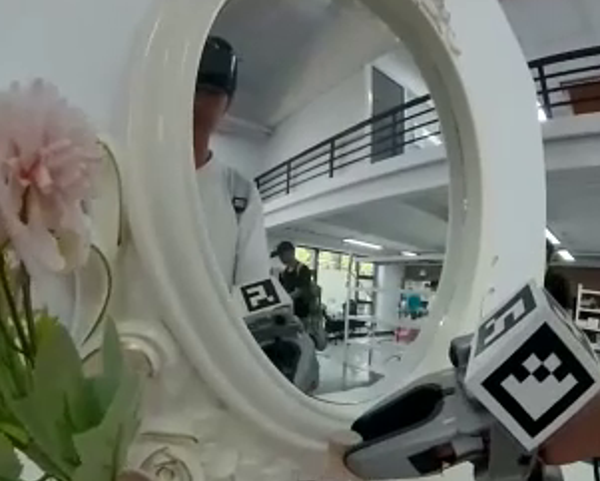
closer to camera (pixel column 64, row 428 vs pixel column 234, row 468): Pixel column 64, row 428
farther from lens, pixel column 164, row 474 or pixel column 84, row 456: Pixel column 164, row 474
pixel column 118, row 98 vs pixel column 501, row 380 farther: Pixel column 118, row 98
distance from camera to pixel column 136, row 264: 178 millimetres
